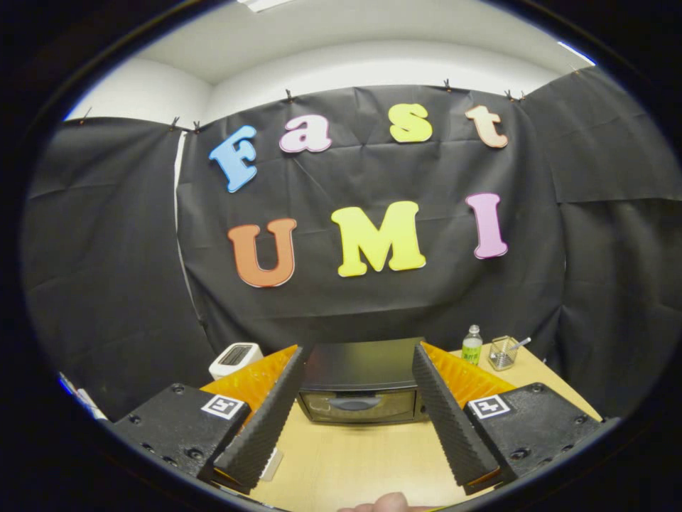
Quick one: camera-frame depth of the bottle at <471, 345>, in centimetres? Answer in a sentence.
The bottle at <471, 345> appears at a camera distance of 52.6 cm.
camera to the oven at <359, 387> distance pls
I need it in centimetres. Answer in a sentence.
As far as I can tell, the oven at <359, 387> is 40.2 cm from the camera.
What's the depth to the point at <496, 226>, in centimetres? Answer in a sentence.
The point at <496, 226> appears at a camera distance of 77.8 cm.
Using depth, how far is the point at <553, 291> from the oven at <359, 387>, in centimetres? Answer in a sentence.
Measured point to point, the point at <553, 291> and the oven at <359, 387> are 103.3 cm apart.
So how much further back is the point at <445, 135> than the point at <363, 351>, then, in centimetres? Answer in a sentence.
Compared with the point at <363, 351>, the point at <445, 135> is farther from the lens by 25.2 cm.
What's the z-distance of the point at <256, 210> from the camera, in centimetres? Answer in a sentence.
The depth at the point at <256, 210> is 90.0 cm.
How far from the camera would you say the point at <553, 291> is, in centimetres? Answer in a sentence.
The photo places the point at <553, 291> at a depth of 71.4 cm.
